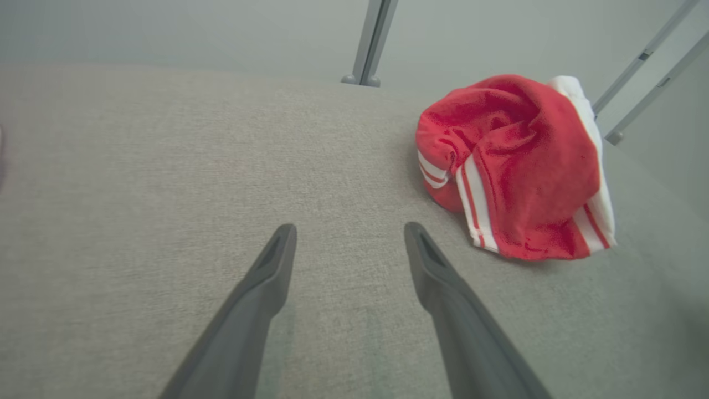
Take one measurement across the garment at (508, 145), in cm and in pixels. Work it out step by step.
Actual size ≈ 14.5 cm
Edges: (497, 75), (527, 260)
Apparent size = √((527 - 497)² + (260 - 75)²) = 187 px
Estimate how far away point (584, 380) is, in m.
0.165
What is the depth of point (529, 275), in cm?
20.6
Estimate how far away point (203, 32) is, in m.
0.543
